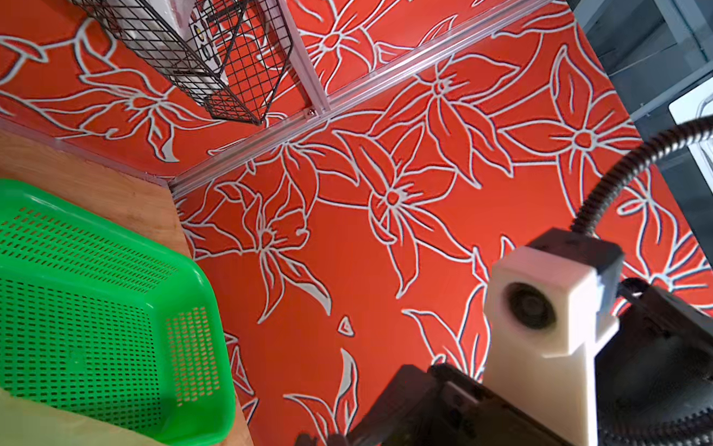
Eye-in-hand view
- Compared with the spot at x=390, y=11, is the spot at x=234, y=209 farther from the camera? True or false?
= True
- If I drew a straight line from the spot at x=270, y=249 to the spot at x=398, y=28, how long would it be? [metres] Digits only.
= 0.486
- Which object has the greater depth, the spot at x=2, y=253 or the spot at x=209, y=263?
= spot at x=209, y=263
- For this image, determine the depth of the spot at x=232, y=133. [metres] Digits only.
= 0.773
- Less than 0.34 m between the lens and the spot at x=398, y=28? True or false?
= False
- Say the depth of the spot at x=270, y=249. [metres] Digits only.
= 0.807
- What's the as-the-crow-flies distance from the spot at x=390, y=11 to the spot at x=232, y=133? [metres] Digits only.
= 0.379
